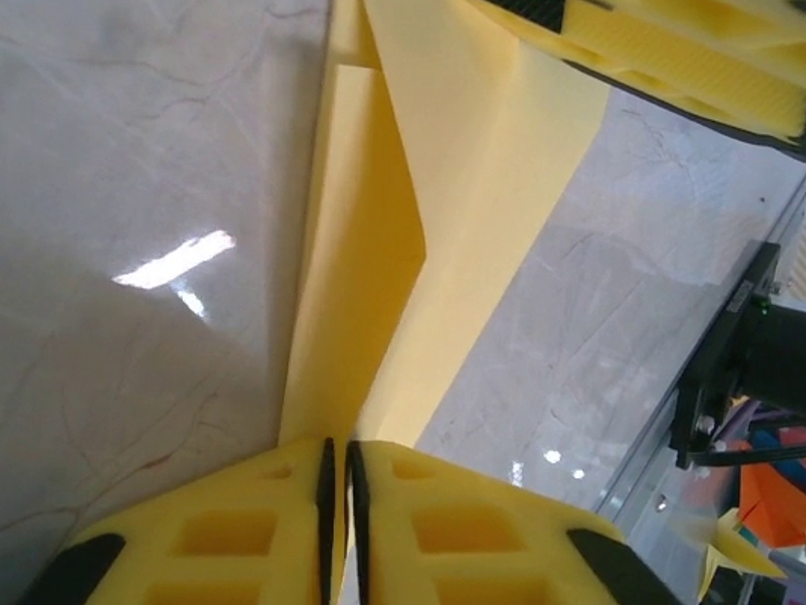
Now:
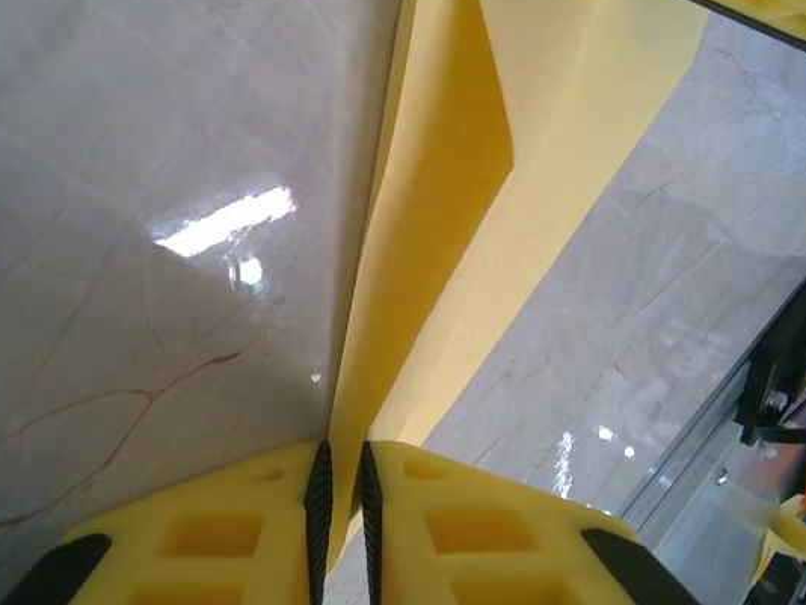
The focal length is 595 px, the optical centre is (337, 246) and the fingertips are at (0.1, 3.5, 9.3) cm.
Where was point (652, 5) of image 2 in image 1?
[560, 81]
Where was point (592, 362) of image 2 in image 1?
[529, 412]
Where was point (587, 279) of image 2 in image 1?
[519, 334]
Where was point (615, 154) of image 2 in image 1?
[537, 215]
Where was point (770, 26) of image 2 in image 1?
[665, 102]
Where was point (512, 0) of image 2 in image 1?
[422, 92]
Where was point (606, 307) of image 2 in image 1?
[539, 357]
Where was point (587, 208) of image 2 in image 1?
[514, 271]
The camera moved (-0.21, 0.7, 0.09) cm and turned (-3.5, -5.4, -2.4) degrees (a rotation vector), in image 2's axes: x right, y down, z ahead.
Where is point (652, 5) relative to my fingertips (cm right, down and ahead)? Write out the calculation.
Same point in image 1: (560, 81)
Lens distortion: small
With the camera's turn undone = (560, 81) rotated by (3.5, 5.4, 2.4) degrees = (640, 45)
Disparity in y = 45 − 5 = 40 px
Pixels from centre = 45 − 246 = -201 px
Depth = (focal length × move down − pixels from centre × move ahead) ÷ disparity = (595 × 0.7 − (-201) × 0.09) ÷ 40 = (416.5 − (-18.09)) ÷ 40 = 434.59 ÷ 40 = 10.9 cm
Right of the camera = (x − centre x) × depth ÷ focal length = (652 − 337) × 10.9 ÷ 595 = 5.8 cm
Down from the camera = (y − centre y) × depth ÷ focal length = (5 − 246) × 10.9 ÷ 595 = -4.4 cm
Offset = (right, down, depth) − fingertips = (5.8, -4.4, 10.9) − (0.1, 3.5, 9.3) = (5.7, -7.9, 1.6) cm
Between the fingers? no
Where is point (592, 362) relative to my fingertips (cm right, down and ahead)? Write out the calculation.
Same point in image 1: (529, 412)
Lens distortion: small
With the camera's turn undone = (529, 412) rotated by (3.5, 5.4, 2.4) degrees = (583, 388)
Disparity in y = 388 − 362 = 26 px
Pixels from centre = 388 − 246 = 142 px
Depth = (focal length × move down − pixels from centre × move ahead) ÷ disparity = (595 × 0.7 − 142 × 0.09) ÷ 26 = (416.5 − 12.78) ÷ 26 = 403.72 ÷ 26 = 15.5 cm
Right of the camera = (x − centre x) × depth ÷ focal length = (592 − 337) × 15.5 ÷ 595 = 6.6 cm
Down from the camera = (y − centre y) × depth ÷ focal length = (362 − 246) × 15.5 ÷ 595 = 3.0 cm
Offset = (right, down, depth) − fingertips = (6.6, 3.0, 15.5) − (0.1, 3.5, 9.3) = (6.5, -0.5, 6.2) cm
Between the fingers? no
